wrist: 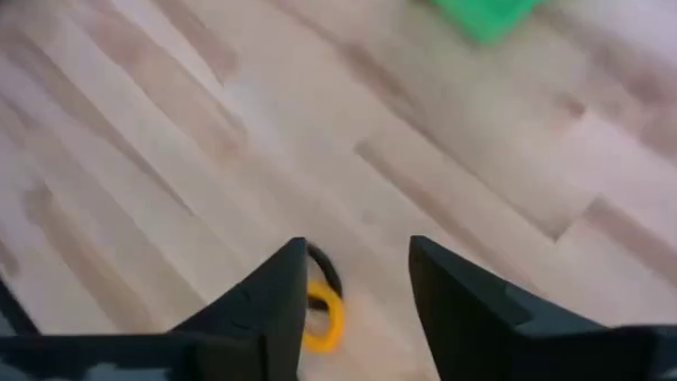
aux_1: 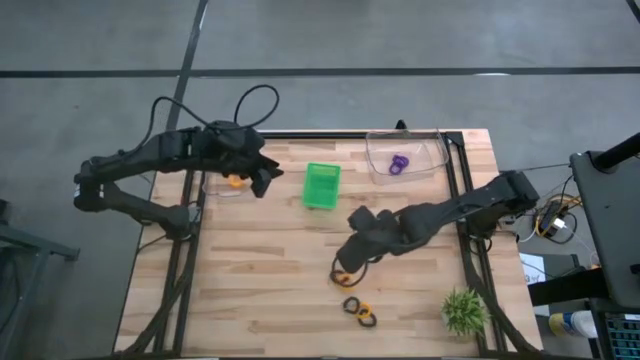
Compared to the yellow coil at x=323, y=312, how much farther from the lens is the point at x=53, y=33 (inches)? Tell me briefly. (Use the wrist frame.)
Roughly 3.6 in farther from the camera.
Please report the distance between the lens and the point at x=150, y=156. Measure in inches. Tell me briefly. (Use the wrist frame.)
It's 13.1 in away.
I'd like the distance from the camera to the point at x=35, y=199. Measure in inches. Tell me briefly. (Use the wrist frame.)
Somewhere near 13.9 in.
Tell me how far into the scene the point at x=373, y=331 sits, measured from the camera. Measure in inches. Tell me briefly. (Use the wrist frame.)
That's 10.9 in.
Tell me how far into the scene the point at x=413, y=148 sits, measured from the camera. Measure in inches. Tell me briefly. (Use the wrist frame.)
I'd say 11.3 in.
